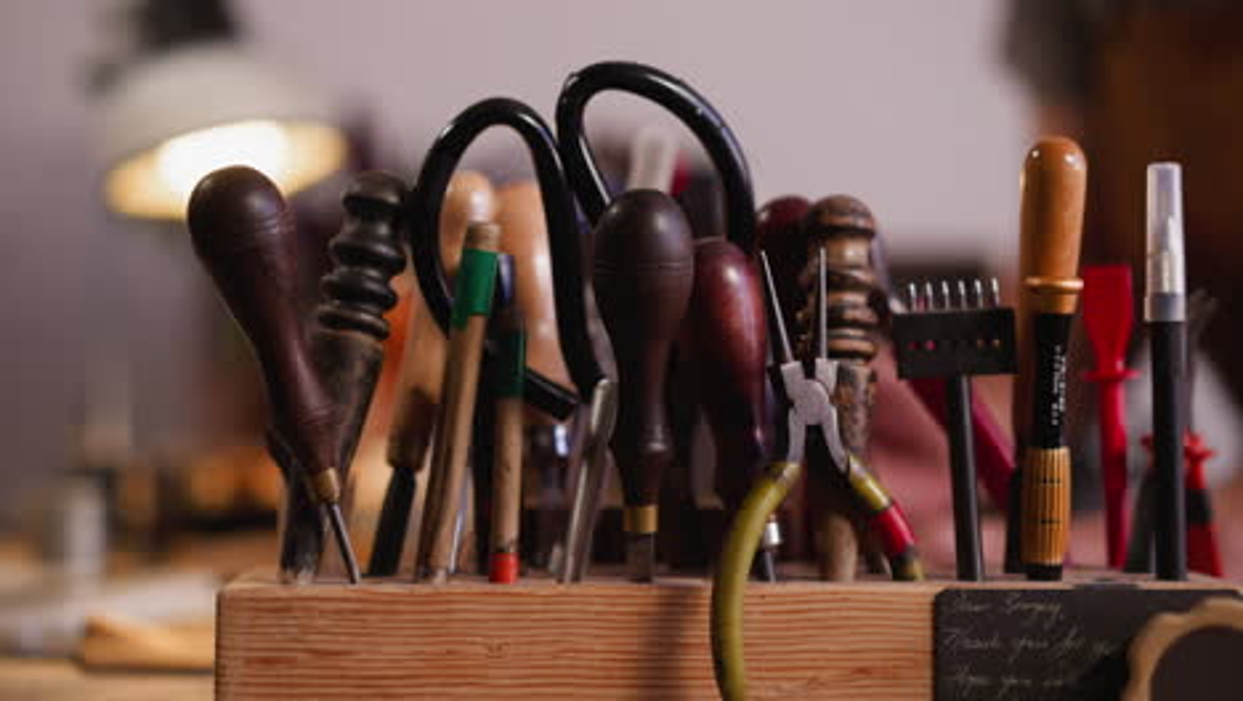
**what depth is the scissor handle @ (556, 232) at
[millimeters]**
560 millimeters

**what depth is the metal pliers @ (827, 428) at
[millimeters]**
525 millimeters

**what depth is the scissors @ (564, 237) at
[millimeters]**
560 millimeters

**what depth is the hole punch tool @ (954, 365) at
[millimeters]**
544 millimeters

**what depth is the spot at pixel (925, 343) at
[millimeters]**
543 millimeters

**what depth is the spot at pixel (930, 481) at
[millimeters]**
664 millimeters

